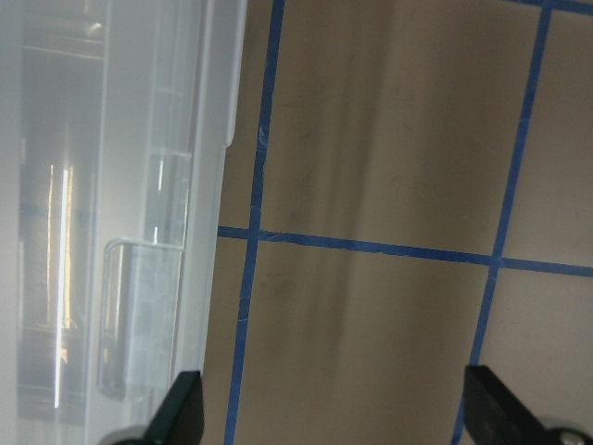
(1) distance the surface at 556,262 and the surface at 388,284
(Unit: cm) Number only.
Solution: 16.7
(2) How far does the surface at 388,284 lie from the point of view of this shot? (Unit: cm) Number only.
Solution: 41.4
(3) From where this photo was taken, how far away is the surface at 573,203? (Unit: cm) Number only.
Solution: 41.1
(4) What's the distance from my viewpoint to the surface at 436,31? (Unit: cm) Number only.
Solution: 37.6
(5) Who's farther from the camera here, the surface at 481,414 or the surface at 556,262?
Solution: surface at 556,262
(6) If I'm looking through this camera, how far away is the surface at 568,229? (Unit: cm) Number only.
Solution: 41.5
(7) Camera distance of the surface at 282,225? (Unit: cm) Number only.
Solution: 39.7
